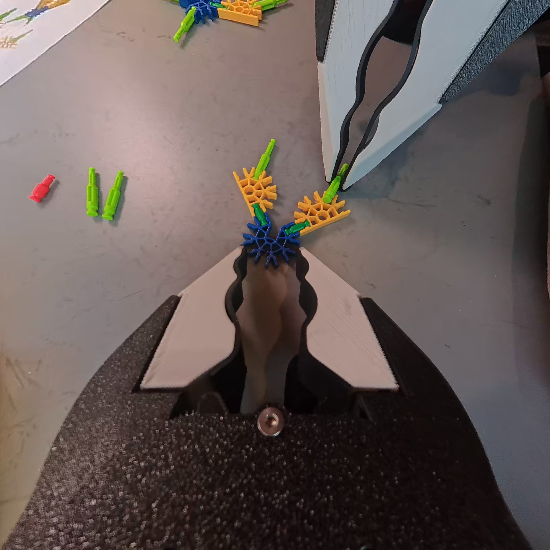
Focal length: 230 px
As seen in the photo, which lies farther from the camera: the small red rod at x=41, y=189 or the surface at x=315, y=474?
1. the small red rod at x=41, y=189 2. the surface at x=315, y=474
1
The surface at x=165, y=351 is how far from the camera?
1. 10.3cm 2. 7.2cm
2
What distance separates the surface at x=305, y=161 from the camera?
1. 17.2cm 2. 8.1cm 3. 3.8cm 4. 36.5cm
1
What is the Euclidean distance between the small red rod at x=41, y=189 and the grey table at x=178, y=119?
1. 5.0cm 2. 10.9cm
2
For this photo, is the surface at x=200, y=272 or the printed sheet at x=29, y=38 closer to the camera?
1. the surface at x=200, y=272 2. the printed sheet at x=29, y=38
1
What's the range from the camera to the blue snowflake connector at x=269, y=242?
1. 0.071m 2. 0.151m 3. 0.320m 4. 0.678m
2
